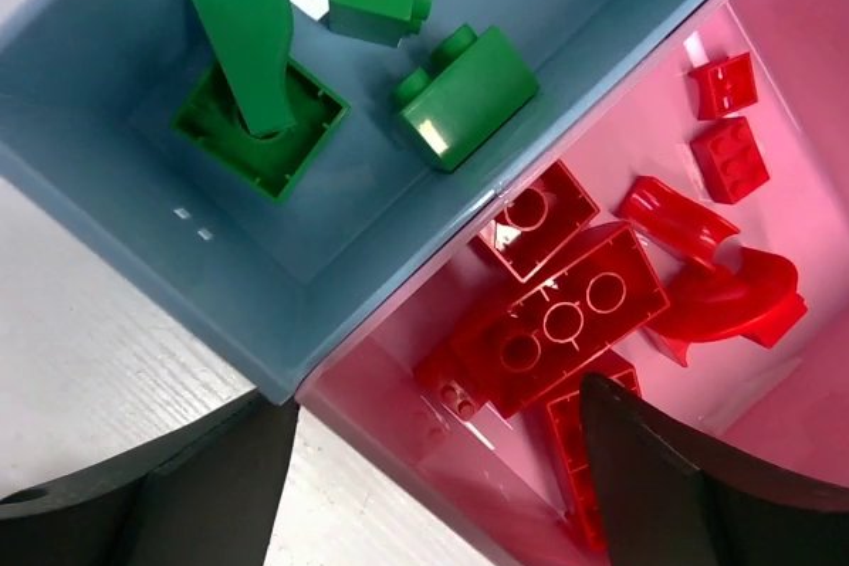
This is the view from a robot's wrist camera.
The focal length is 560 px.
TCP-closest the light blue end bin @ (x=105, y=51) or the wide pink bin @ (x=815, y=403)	light blue end bin
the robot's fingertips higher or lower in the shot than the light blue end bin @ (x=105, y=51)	lower
